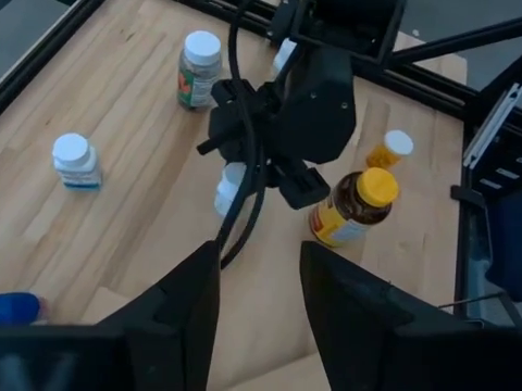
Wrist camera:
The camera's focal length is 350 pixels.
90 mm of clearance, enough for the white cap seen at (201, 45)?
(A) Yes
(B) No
A

